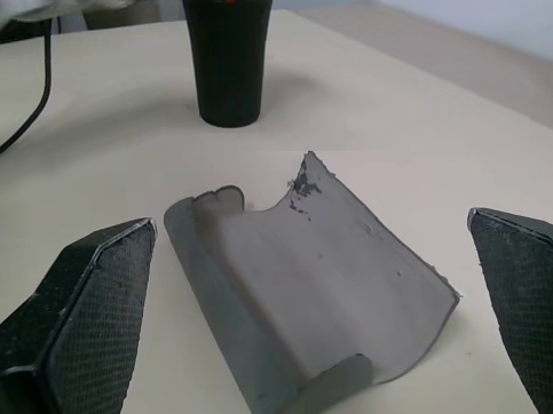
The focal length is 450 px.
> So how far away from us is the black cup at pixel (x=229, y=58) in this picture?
14.8 inches.
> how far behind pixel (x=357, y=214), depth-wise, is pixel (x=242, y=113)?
5.7 inches.
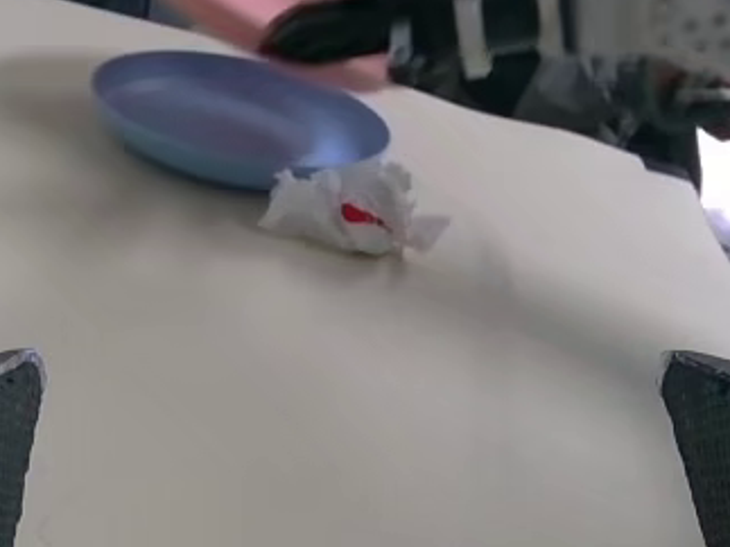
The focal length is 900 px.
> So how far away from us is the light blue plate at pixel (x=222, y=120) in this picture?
22.8 inches.
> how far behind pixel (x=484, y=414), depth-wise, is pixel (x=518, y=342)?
2.4 inches.
